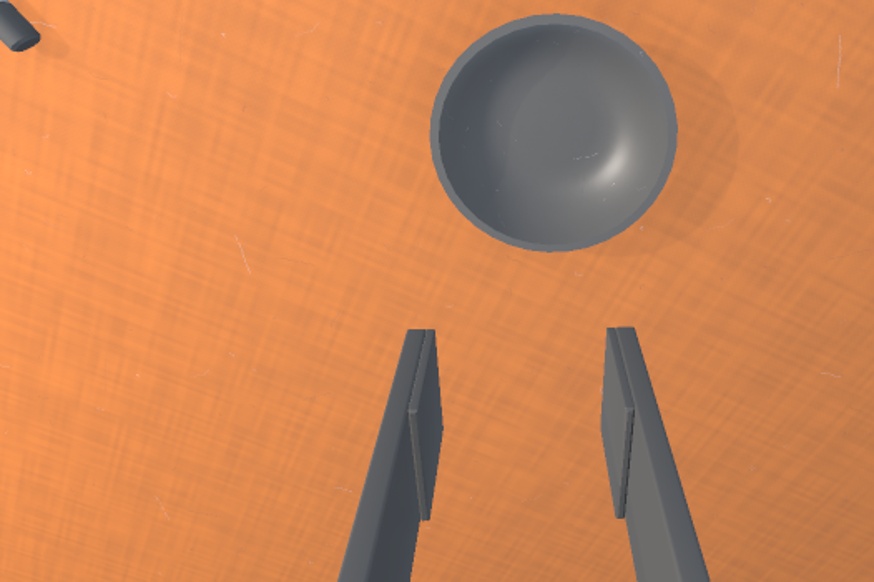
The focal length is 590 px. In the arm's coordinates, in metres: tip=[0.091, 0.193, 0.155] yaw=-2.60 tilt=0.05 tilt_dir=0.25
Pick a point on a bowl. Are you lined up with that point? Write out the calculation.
Bowl: pixel (554, 133)
Spot straight below the gripper: (536, 139)
Error right in the image ~ 0.006 m
Error up in the image ~ 0.002 m
Image right, in the arm's axes = (cos(yaw), sin(yaw)) = (cos(-2.60), sin(-2.60)) = (-0.857, -0.516)
Image up, in the arm's axes = (-sin(yaw), cos(yaw)) = (0.516, -0.857)
Move = error right * image right + error up * image up = 0.006 * (-0.857, -0.516) + 0.002 * (0.516, -0.857) = (-0.004, -0.005) m
Target = tip + move = (0.091, 0.193) + (-0.004, -0.005) = (0.087, 0.188) m
Length of the move = sqrt((-0.004)**2 + (-0.005)**2) = 0.006 m
Lined up (within 0.02 m)? 0.006 < 0.02, so yes
